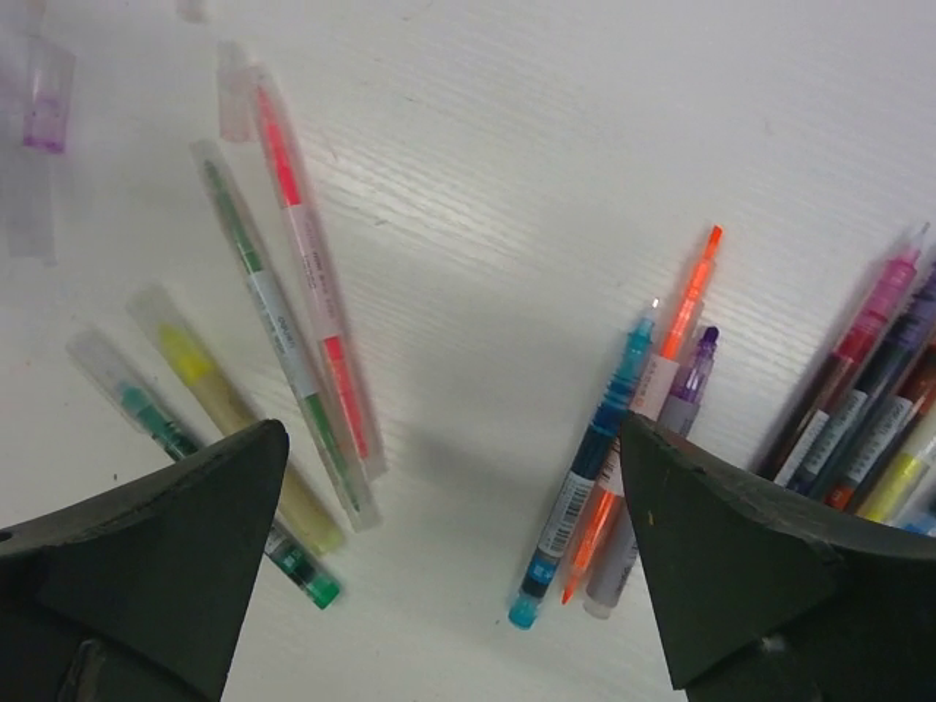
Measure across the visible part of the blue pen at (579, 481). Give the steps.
Physical span: about 12.3 cm
Opposite edges: (516, 625), (658, 303)
Apparent span = sqrt((658 - 516)^2 + (625 - 303)^2) = 352 px
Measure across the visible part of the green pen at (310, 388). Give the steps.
Physical span: about 15.6 cm
Opposite edges: (203, 141), (371, 527)
Apparent span = sqrt((371 - 203)^2 + (527 - 141)^2) = 421 px
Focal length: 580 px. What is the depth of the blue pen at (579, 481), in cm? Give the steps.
Distance from the camera = focal length * physical span / apparent span = 580 * 12.3 / 352 = 20.3 cm
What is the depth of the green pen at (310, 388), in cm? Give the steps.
Distance from the camera = focal length * physical span / apparent span = 580 * 15.6 / 421 = 21.5 cm
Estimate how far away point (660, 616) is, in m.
0.12
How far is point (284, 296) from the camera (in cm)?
21.2
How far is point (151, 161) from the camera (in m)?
0.22
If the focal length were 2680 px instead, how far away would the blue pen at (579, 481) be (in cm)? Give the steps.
Distance from the camera = focal length * physical span / apparent span = 2680 * 12.3 / 352 = 93.6 cm
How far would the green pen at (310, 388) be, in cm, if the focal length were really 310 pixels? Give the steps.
Distance from the camera = focal length * physical span / apparent span = 310 * 15.6 / 421 = 11.5 cm
